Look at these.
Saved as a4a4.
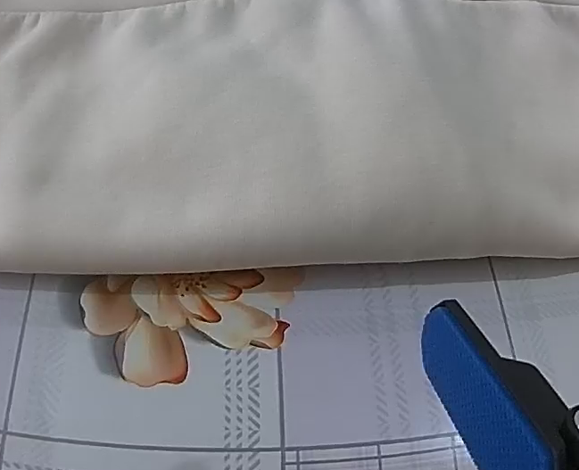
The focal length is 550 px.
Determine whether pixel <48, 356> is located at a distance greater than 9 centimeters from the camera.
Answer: yes
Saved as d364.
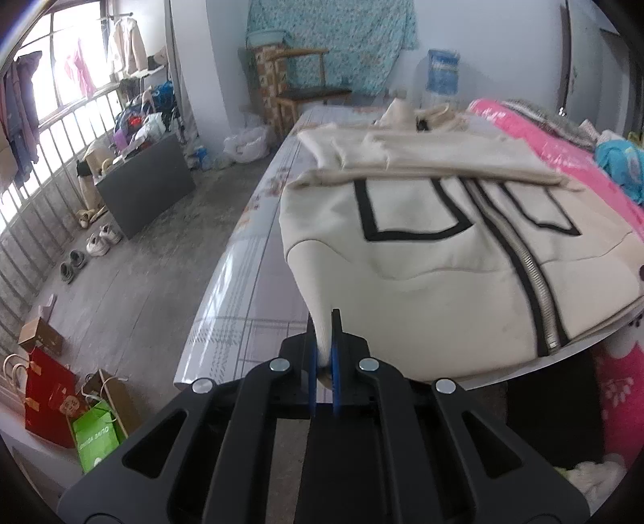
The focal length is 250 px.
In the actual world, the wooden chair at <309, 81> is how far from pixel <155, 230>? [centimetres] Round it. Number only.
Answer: 162
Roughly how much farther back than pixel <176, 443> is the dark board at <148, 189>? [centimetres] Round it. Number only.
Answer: 106
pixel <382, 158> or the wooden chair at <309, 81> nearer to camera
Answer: pixel <382, 158>
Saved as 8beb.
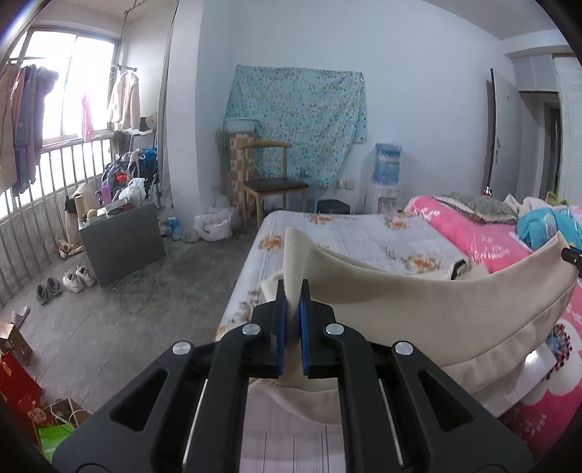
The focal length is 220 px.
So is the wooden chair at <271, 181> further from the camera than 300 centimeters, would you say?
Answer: no
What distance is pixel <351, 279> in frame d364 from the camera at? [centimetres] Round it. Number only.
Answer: 17
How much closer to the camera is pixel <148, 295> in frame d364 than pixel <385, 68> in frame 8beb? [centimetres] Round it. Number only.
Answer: 81
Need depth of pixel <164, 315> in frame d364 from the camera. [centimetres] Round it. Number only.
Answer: 77
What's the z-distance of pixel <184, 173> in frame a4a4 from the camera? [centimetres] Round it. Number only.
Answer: 21
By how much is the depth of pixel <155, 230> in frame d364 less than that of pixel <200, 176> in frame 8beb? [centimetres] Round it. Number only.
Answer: 52
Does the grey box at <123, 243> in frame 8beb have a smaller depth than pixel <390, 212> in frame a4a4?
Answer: no
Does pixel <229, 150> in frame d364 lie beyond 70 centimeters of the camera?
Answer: yes
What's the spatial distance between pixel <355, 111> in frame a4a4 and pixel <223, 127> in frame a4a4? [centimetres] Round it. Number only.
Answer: 5
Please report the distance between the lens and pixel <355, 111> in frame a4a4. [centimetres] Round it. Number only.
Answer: 22
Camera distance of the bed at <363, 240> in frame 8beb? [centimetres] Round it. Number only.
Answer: 62
